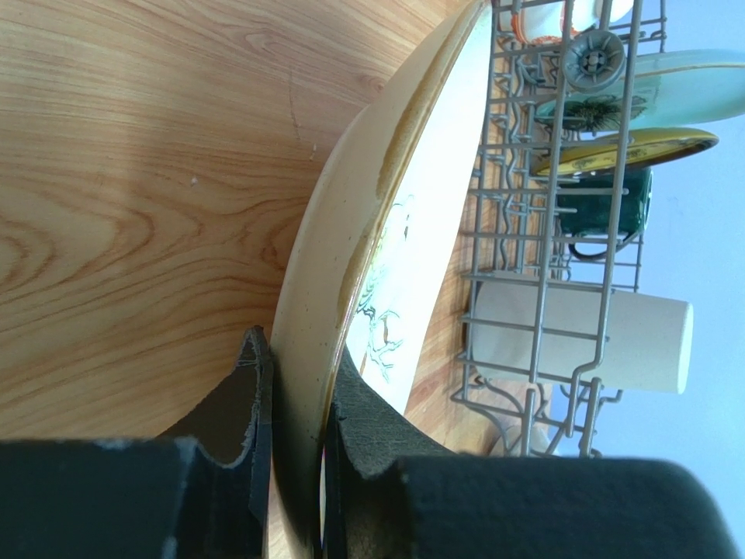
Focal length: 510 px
Right or left: which way to slide the gripper toward the cream plate @ (377, 179)?
A) right
B) left
A
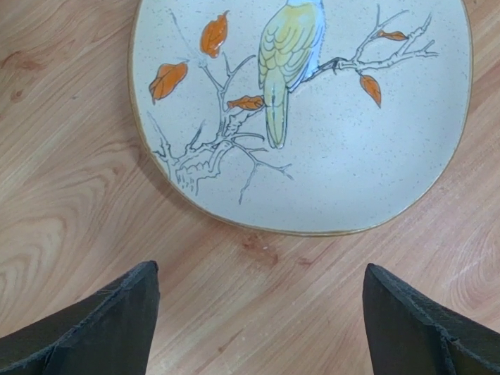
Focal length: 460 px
Right or left: which way to slide the gripper toward the cream bird plate @ (302, 60)?
A) right
B) left
A
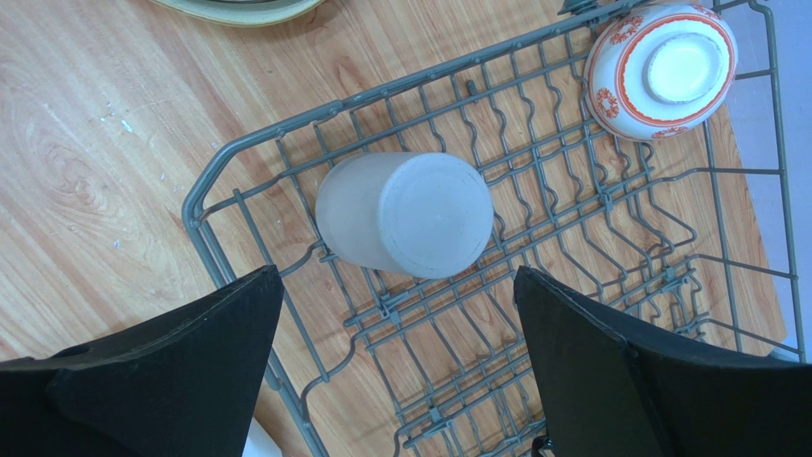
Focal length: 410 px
Right or left: which way to slide the gripper toward the red-orange-and-white patterned bowl @ (663, 54)?
A) left
B) right
B
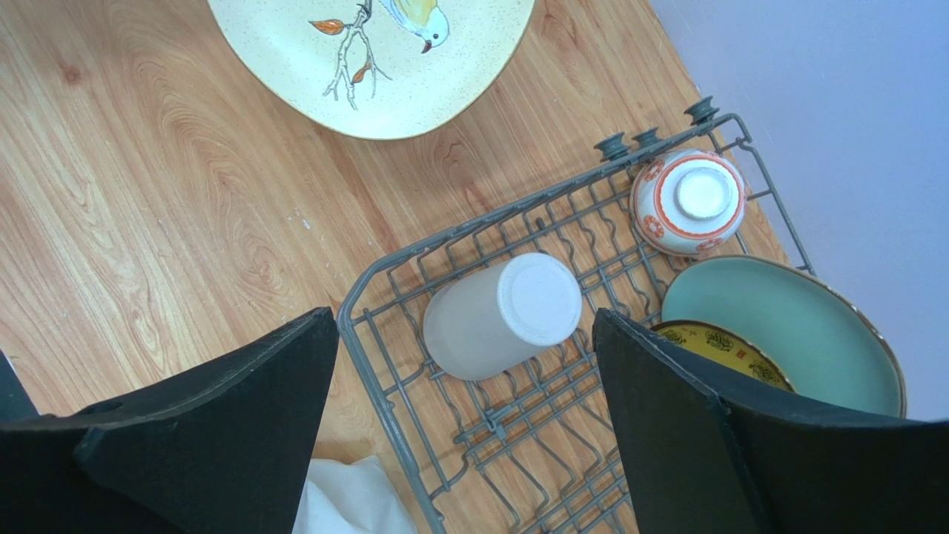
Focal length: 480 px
Right or left: which way to slide the gripper toward the bowl @ (743, 294)?
A) right
B) left
A
